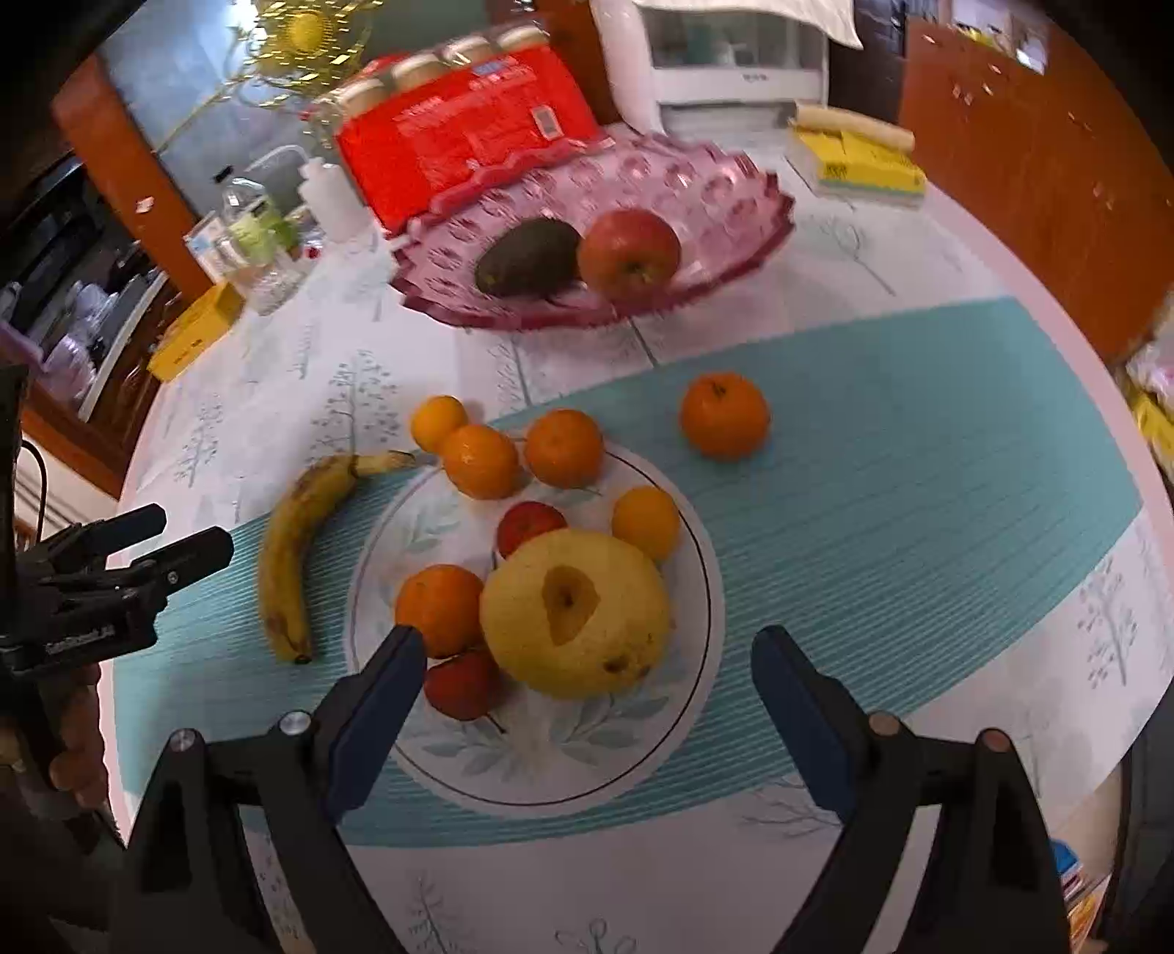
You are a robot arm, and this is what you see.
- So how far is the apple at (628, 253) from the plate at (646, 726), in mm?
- 253 mm.
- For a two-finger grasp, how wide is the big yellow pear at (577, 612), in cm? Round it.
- 7 cm.
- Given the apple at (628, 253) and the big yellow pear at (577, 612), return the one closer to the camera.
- The big yellow pear.
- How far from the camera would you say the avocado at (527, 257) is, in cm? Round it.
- 26 cm.
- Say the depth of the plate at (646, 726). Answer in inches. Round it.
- 7 in.
